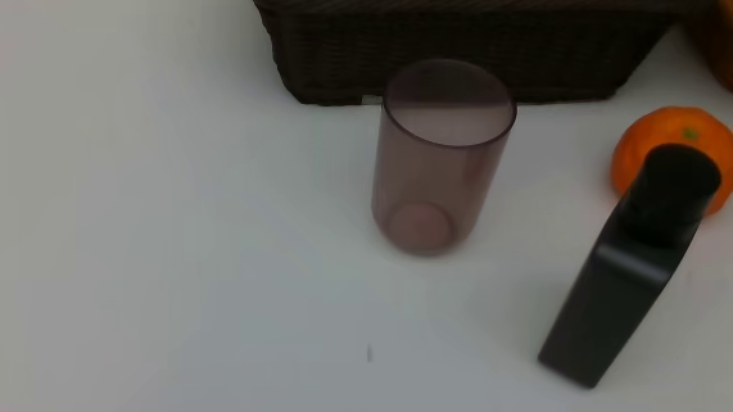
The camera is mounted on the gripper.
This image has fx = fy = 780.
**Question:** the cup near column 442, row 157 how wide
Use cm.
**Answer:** about 6.3 centimetres

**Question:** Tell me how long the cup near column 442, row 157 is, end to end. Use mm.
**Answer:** about 113 millimetres

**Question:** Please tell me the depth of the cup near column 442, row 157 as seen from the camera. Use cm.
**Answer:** about 38.5 centimetres

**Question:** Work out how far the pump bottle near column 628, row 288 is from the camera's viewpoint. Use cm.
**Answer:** about 34.3 centimetres

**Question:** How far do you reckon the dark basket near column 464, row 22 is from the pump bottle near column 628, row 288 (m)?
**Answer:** about 0.198 metres

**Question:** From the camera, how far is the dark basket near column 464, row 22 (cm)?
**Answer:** about 45.8 centimetres

